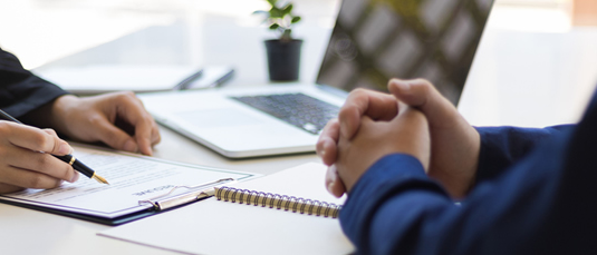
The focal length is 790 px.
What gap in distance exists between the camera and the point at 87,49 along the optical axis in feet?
7.34

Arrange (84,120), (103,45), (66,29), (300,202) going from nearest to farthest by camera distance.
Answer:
(300,202) < (84,120) < (103,45) < (66,29)

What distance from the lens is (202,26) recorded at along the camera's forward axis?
9.11 ft

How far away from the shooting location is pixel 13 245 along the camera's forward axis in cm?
73

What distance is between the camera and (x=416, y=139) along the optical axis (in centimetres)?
72

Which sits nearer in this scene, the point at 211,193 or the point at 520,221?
the point at 520,221

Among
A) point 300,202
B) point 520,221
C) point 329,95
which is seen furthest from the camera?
point 329,95

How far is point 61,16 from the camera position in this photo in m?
3.47

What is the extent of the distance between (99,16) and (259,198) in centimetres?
273

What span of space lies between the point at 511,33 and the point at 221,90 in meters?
1.36

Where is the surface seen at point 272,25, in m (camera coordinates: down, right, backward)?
(-0.23, -0.06, -1.75)

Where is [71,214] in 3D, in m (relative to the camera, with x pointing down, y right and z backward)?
(0.09, -0.24, -0.81)

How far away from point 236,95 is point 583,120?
3.55 ft

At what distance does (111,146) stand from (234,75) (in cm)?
72

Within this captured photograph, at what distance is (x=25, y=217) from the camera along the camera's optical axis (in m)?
0.81

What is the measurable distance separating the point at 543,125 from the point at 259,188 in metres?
0.65

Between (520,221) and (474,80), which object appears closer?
(520,221)

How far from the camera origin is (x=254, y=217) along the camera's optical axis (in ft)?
2.67

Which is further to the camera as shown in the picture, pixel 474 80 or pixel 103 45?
pixel 103 45

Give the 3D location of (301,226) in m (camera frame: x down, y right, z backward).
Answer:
(0.10, 0.00, -0.79)

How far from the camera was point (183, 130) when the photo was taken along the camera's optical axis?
1218 millimetres

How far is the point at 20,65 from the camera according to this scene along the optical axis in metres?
1.29

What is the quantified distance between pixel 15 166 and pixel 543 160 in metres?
0.60
